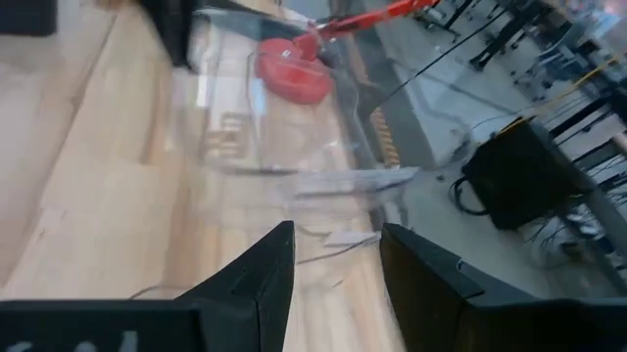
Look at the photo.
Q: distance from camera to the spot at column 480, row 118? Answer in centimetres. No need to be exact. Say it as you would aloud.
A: three hundred fifteen centimetres
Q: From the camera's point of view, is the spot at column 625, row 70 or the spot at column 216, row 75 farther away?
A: the spot at column 625, row 70
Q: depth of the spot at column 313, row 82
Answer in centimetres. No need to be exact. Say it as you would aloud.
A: fifty-seven centimetres
